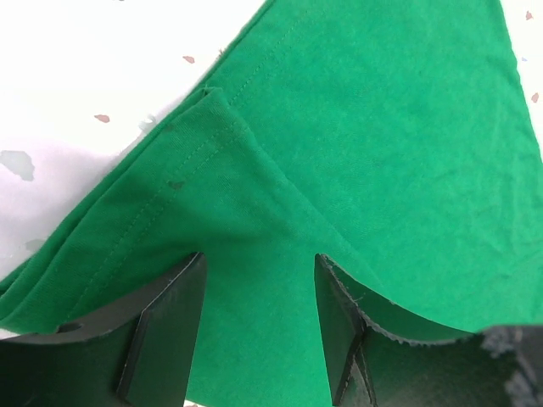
Q1. Depth to the point at (412, 251), please.
A1. 0.242 meters

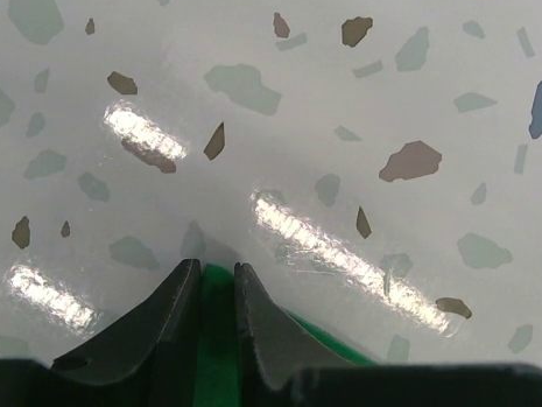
Q2. Depth to the point at (21, 167), please.
A2. 0.143 meters

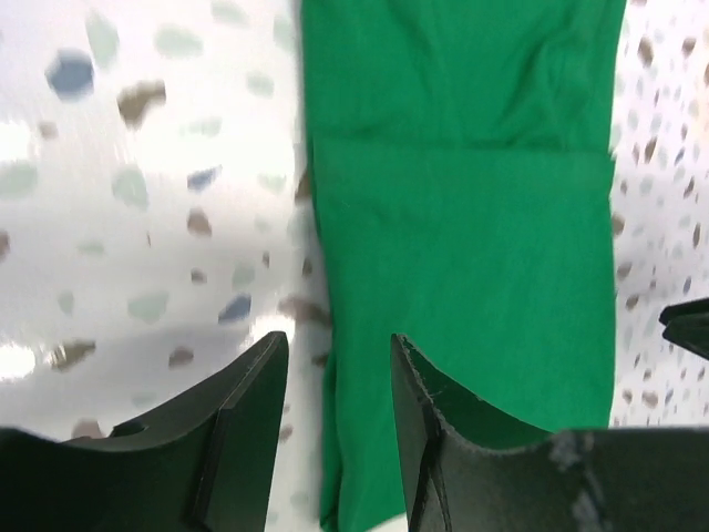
Q3. Depth to the point at (655, 220), please.
A3. 0.347 meters

